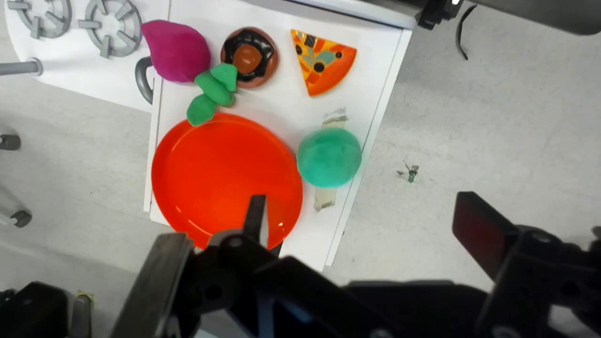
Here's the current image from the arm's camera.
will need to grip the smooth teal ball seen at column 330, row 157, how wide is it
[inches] 2.6 inches
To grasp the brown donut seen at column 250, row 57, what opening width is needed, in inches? 1.8 inches
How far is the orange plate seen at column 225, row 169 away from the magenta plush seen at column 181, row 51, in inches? 5.6 inches
